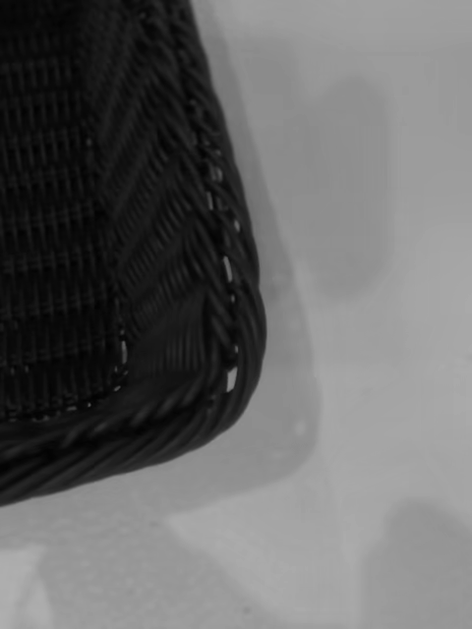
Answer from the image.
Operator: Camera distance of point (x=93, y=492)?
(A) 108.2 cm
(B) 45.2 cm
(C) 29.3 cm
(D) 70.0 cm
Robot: C
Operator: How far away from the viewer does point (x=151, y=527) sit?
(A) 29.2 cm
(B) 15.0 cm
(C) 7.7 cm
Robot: A
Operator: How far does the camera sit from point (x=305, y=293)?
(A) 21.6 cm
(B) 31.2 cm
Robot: B
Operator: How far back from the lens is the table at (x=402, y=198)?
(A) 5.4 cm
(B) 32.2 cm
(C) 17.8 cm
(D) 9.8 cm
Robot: B
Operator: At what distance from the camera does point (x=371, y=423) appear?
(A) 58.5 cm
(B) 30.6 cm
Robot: B
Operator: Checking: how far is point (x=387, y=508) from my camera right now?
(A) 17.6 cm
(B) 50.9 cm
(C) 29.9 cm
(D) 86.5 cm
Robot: C
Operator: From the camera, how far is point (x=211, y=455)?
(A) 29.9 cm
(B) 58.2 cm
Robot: A
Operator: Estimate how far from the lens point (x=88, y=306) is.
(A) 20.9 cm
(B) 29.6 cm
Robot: B
